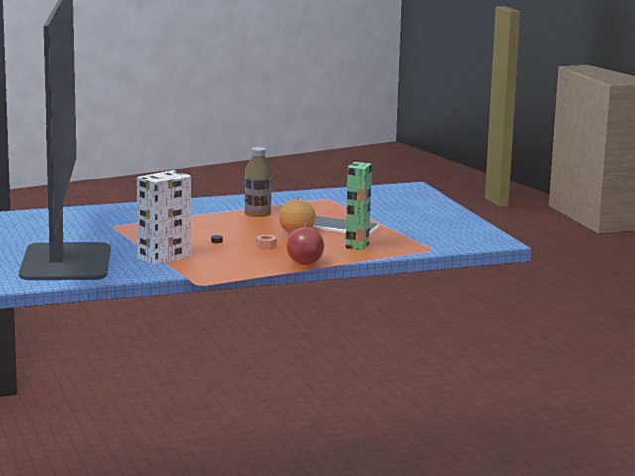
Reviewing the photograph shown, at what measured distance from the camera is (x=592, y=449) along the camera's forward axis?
4.107 meters

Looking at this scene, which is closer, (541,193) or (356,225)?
(356,225)

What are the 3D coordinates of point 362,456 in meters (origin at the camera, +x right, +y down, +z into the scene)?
(0.118, 0.573, 4.032)

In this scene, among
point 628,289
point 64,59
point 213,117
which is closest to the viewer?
point 64,59

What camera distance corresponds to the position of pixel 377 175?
689.2cm

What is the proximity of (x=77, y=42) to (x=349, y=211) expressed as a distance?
359.1cm

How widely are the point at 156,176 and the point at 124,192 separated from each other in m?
3.483

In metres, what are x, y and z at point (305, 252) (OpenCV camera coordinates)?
(-0.025, 0.028, 3.045)

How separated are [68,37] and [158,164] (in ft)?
12.434

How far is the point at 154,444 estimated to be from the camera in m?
4.073

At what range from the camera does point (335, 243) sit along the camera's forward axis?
10.583ft

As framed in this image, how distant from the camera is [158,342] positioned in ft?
15.759

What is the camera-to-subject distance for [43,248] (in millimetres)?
3112

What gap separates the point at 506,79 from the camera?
626.1 cm

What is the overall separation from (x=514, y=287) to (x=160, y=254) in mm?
2564

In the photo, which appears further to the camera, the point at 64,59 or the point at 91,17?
the point at 91,17

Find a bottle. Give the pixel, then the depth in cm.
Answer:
[258, 184], 338.0 cm

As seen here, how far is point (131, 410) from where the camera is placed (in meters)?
4.291

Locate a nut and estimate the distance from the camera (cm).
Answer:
(266, 242), 316.6 cm
